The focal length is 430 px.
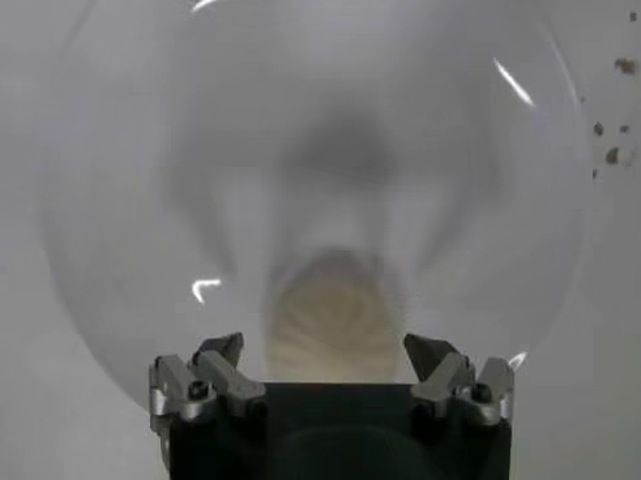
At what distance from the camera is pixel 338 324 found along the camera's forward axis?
10.81 inches

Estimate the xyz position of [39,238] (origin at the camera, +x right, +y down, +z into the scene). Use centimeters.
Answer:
(-17.4, -0.1, 25.7)

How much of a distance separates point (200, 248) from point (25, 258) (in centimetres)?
10.9

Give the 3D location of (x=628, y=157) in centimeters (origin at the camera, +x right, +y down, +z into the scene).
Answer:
(20.0, -5.4, 28.3)

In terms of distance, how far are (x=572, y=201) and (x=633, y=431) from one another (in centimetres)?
17.5

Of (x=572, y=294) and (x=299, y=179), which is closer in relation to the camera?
(x=299, y=179)

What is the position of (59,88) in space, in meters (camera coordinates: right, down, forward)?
(-0.156, -0.090, 0.247)

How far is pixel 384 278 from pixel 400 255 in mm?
18

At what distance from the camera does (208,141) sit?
254mm

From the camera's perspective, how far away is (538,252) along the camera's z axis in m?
0.28

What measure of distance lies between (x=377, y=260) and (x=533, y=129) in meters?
0.13

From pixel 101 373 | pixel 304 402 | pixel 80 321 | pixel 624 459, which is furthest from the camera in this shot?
pixel 624 459

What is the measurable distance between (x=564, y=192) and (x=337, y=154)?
0.15m

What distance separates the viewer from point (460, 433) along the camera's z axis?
0.474 feet

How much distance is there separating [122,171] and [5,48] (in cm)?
10.0

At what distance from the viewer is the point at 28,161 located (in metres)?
0.25

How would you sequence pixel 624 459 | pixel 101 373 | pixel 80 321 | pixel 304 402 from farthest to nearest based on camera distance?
1. pixel 624 459
2. pixel 101 373
3. pixel 80 321
4. pixel 304 402

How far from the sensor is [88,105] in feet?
0.76

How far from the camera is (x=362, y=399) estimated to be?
15.6 centimetres

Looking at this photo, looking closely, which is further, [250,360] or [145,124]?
[250,360]

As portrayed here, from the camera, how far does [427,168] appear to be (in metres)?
0.27

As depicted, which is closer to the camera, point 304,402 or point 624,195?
point 304,402

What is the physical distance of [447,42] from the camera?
0.841 feet
